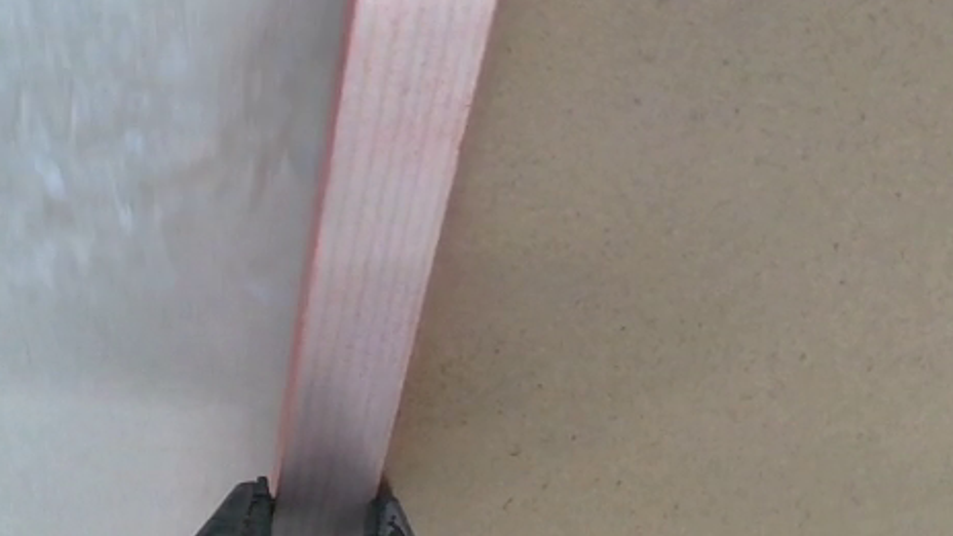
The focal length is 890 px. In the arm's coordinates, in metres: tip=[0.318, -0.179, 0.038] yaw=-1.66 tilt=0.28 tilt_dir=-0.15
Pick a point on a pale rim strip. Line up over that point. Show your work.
Pale rim strip: pixel (399, 171)
Going straight down, the gripper lands at: (321, 508)
Gap right in the picture ≈ 0.012 m
Gap up in the picture ≈ 0.059 m
Picture right, in the arm's axes = (cos(yaw), sin(yaw)) = (cos(-1.66), sin(-1.66)) = (-0.089, -0.996)
Picture up, in the arm's axes = (-sin(yaw), cos(yaw)) = (0.996, -0.089)
Move = gap right · picture right + gap up · picture up = 0.012 · (-0.089, -0.996) + 0.059 · (0.996, -0.089) = (0.058, -0.017) m
Goal = tip + move = (0.318, -0.179) + (0.058, -0.017) = (0.376, -0.196) m
Length of the move = √(0.058² + (-0.017)²) = 0.060 m
Lined up to begin with (within 0.02 m)? 0.060 ≥ 0.02, so no
